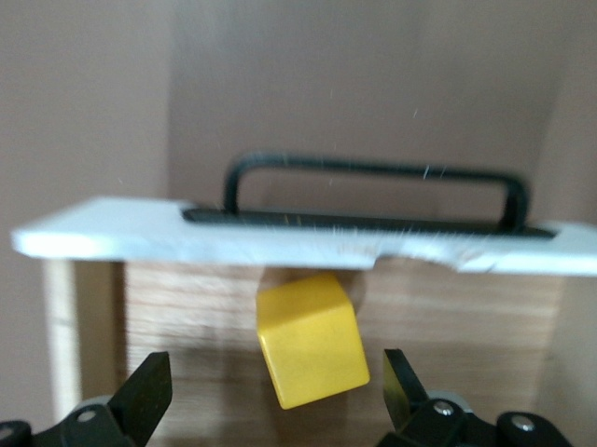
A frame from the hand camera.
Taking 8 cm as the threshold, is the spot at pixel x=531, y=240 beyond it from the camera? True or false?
true
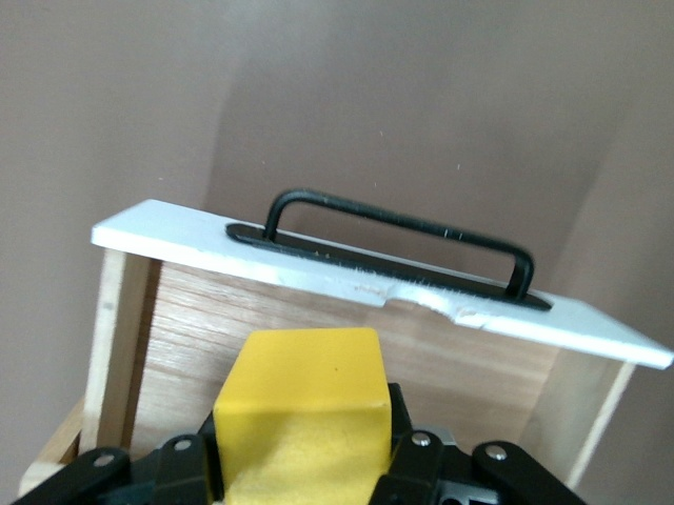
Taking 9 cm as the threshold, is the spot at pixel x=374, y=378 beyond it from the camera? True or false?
true
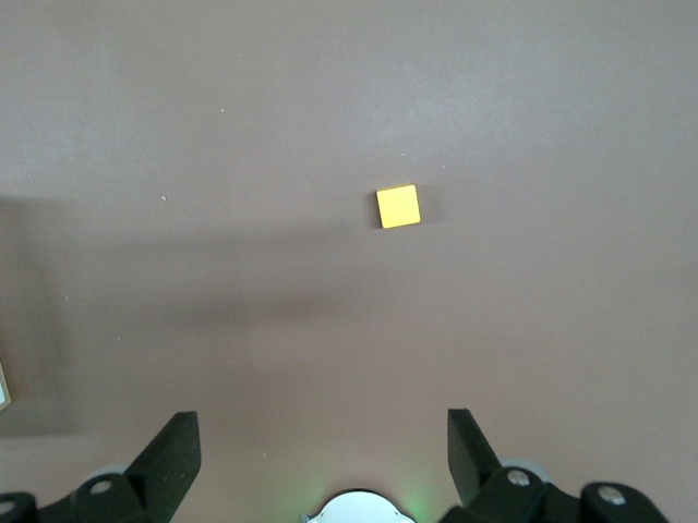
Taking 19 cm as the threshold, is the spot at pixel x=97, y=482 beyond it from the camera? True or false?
false
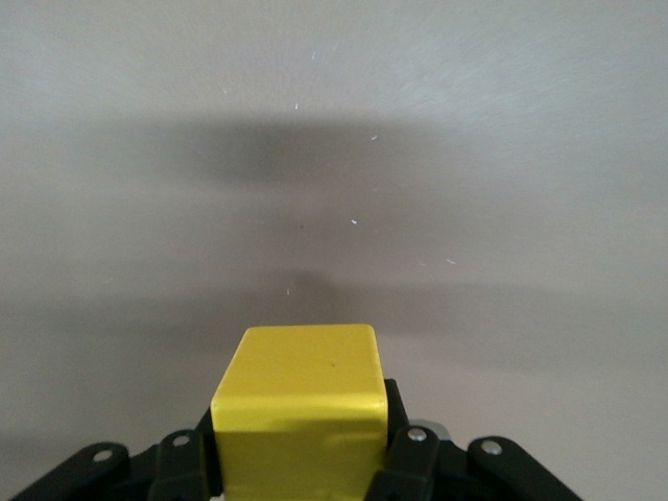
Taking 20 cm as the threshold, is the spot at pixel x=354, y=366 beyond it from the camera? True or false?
false
